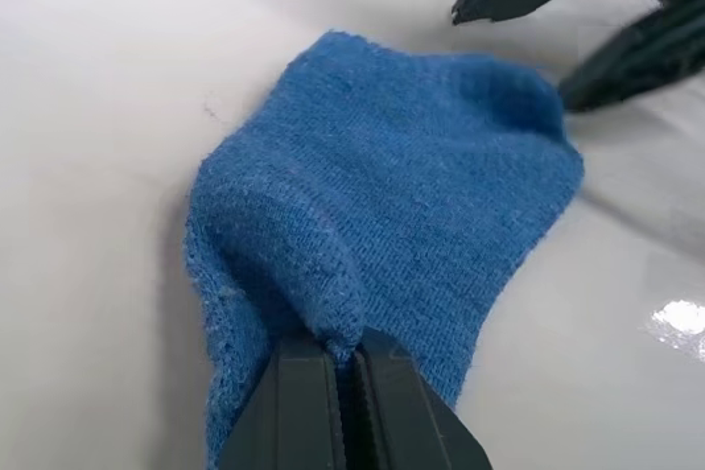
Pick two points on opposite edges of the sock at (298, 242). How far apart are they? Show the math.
Real size ≈ 6.9 cm
Edge pixels: (195, 184), (474, 342)
Size in pixels = √((474 - 195)² + (342 - 184)²) = 321 px
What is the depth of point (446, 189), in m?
0.128
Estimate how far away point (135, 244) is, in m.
0.115
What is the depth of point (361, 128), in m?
0.136
